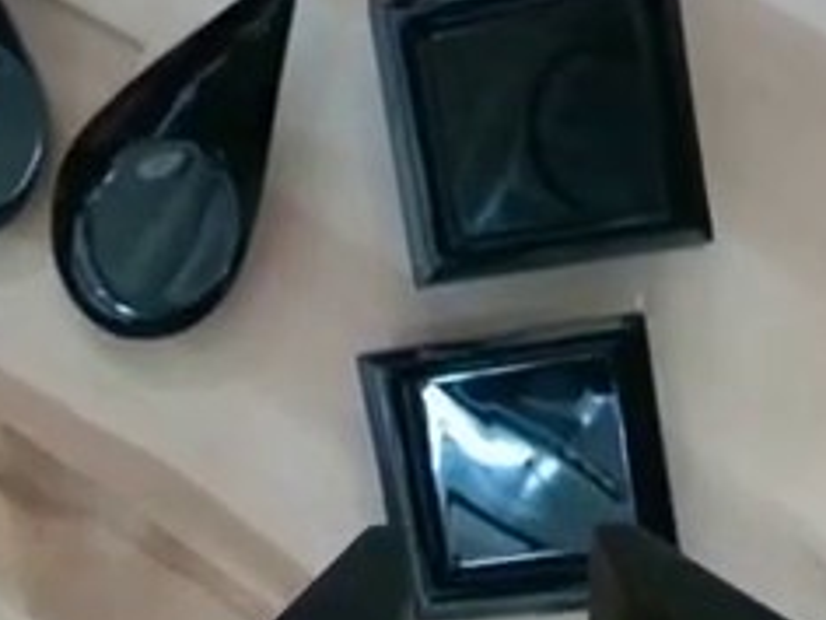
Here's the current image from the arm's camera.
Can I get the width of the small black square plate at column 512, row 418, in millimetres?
62 mm wide.

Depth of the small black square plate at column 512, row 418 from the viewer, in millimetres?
The camera is 247 mm from the small black square plate at column 512, row 418.

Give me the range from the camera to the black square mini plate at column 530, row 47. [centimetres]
The black square mini plate at column 530, row 47 sits about 23.4 cm away.

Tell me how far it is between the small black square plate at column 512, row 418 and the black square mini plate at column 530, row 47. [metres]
0.078 m or so.

